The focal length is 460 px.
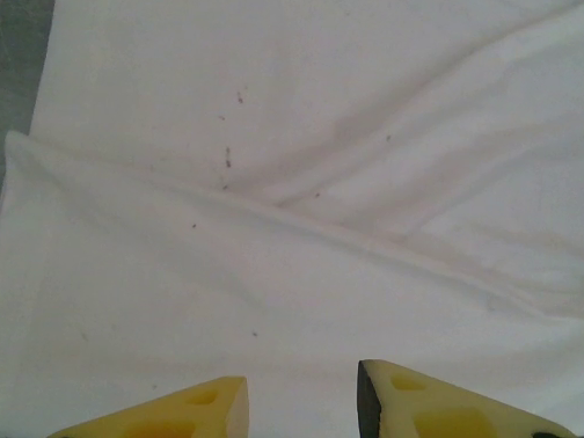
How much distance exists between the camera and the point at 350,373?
9.29 inches

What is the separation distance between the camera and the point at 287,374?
223 millimetres

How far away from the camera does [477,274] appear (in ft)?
0.888

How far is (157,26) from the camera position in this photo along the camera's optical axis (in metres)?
0.210

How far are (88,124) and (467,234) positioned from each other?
21.2 centimetres

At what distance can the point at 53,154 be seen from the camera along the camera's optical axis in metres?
0.191

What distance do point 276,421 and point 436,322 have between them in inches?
4.11

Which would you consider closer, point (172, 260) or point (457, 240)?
point (172, 260)

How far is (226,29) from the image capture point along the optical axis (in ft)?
0.728

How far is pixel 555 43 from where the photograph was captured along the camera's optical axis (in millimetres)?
307

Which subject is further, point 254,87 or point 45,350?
point 254,87

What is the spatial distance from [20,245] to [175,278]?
64 millimetres

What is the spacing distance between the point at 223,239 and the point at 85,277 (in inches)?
2.42

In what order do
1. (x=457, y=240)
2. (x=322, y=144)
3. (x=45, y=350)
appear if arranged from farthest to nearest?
1. (x=457, y=240)
2. (x=322, y=144)
3. (x=45, y=350)

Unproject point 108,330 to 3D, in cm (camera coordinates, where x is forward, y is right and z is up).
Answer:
(19.5, -7.9, -4.8)

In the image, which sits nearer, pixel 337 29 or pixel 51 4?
pixel 51 4

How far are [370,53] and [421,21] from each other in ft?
0.142

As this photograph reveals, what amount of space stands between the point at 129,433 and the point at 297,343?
16.3 centimetres

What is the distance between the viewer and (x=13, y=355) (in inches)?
7.17

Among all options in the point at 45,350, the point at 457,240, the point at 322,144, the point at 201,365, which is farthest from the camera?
the point at 457,240

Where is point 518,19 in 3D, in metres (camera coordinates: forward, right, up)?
(0.296, 0.149, 0.132)

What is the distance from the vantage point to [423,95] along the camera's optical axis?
263 mm

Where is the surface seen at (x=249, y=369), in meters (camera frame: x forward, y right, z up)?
(0.217, -0.020, -0.071)
